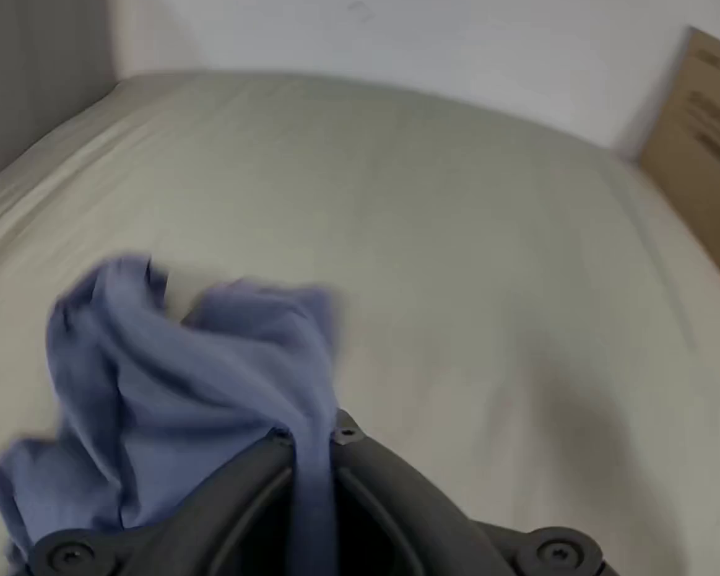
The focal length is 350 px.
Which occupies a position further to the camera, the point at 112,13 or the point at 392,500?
the point at 112,13

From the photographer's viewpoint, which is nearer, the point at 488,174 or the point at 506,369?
the point at 506,369

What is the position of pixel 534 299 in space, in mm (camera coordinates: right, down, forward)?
(188, 14, 352)

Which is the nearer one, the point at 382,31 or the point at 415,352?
the point at 415,352

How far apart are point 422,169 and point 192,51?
25.15 inches

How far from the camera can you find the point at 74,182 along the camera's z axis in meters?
0.350

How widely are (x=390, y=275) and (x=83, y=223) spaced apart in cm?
34.0

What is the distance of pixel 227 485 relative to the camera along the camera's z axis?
0.069m

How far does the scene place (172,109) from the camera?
531 millimetres

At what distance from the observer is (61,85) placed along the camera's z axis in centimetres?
43.4

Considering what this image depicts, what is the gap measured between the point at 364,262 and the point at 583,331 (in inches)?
9.78

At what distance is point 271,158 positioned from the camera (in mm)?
446

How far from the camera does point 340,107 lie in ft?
2.024

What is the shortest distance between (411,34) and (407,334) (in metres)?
0.706

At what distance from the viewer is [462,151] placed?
0.573 meters

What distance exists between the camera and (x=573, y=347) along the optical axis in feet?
1.038

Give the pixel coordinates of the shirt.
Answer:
(195, 385)

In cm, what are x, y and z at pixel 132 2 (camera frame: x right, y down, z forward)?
(-51.5, -68.2, 52.4)
